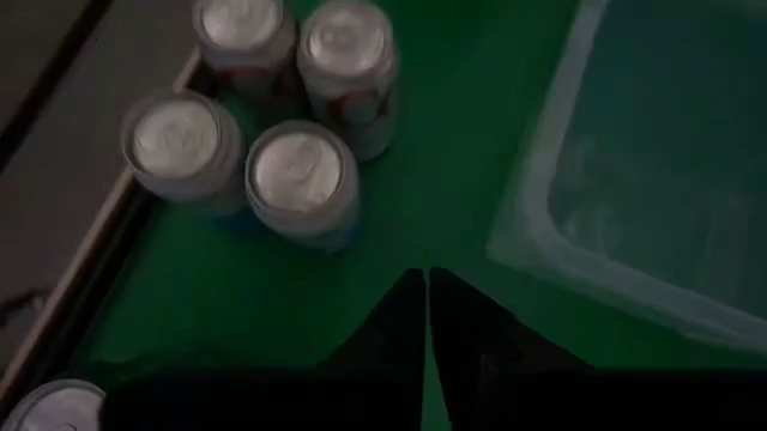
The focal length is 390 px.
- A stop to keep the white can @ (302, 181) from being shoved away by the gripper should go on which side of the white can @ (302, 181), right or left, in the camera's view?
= left
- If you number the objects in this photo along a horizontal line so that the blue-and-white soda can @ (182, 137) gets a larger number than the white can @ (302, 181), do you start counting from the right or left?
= right
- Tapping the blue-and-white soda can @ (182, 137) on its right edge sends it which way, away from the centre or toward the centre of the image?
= away from the centre
